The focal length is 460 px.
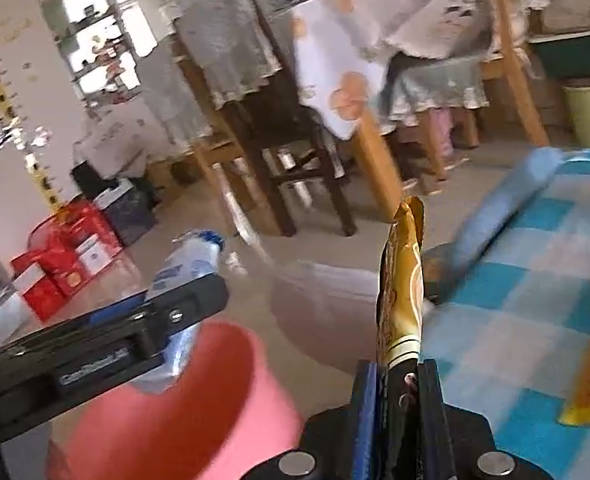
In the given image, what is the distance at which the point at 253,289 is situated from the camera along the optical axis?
5.281 ft

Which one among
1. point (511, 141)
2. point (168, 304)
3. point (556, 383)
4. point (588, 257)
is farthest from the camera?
point (511, 141)

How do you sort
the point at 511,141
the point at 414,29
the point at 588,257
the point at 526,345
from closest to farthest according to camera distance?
the point at 526,345 → the point at 588,257 → the point at 414,29 → the point at 511,141

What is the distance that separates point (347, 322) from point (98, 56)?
4.18 meters

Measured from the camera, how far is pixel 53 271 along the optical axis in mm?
2687

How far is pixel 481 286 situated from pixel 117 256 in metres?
2.96

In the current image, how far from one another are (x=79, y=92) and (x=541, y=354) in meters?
3.53

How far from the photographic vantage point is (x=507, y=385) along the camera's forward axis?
26.4 cm

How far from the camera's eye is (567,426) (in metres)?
0.21

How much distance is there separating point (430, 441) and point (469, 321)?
276 mm

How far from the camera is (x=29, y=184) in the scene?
287.3 cm

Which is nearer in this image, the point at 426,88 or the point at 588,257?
the point at 588,257

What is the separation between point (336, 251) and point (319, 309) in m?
1.06

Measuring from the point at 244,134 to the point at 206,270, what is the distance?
1.49 metres

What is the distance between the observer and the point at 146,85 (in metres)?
1.76

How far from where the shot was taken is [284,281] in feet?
1.74

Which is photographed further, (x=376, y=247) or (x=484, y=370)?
(x=376, y=247)

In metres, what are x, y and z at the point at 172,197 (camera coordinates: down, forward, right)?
(-0.336, 3.570, -0.988)

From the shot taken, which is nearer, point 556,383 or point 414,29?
point 556,383

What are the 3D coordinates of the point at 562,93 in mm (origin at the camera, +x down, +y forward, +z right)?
(-521, 1313, 887)

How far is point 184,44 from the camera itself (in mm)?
1457

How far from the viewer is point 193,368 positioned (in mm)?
434

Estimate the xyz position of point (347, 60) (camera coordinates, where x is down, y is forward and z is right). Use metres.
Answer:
(-0.523, 1.262, 0.134)
